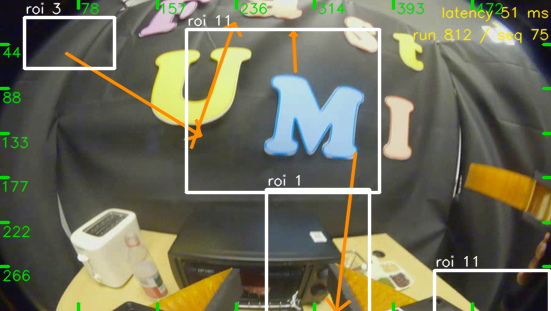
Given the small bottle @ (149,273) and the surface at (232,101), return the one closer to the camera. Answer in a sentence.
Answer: Of the small bottle @ (149,273) and the surface at (232,101), nearest the camera position is the small bottle @ (149,273).
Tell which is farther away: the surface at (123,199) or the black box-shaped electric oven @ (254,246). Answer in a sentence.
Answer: Between the surface at (123,199) and the black box-shaped electric oven @ (254,246), the object deeper in the scene is the surface at (123,199).
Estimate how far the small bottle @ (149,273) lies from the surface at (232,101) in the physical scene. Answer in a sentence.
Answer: As the crow flies, the surface at (232,101) to the small bottle @ (149,273) is 58.4 cm.
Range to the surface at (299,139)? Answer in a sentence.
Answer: The camera's distance to the surface at (299,139) comes out to 67.0 cm.
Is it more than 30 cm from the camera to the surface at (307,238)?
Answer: yep
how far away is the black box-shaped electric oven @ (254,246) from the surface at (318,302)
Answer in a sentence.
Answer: The real-world distance between the surface at (318,302) and the black box-shaped electric oven @ (254,246) is approximately 26.1 cm.
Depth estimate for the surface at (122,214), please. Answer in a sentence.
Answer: In camera coordinates, the surface at (122,214) has a depth of 44.2 cm.
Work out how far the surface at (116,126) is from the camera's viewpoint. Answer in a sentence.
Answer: The surface at (116,126) is at a depth of 54.1 cm.
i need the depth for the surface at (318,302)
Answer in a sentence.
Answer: The surface at (318,302) is at a depth of 35.3 cm.
